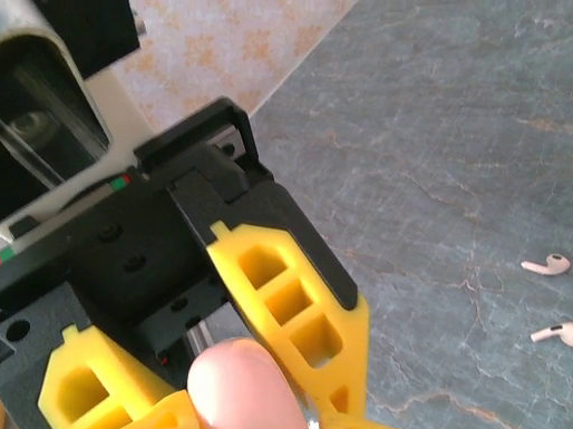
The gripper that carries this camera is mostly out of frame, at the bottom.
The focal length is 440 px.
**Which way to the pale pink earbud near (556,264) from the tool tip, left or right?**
right

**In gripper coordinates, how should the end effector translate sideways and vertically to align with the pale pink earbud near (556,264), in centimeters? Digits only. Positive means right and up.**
(21.2, -7.0)

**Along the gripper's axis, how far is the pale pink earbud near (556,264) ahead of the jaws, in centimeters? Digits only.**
22.2

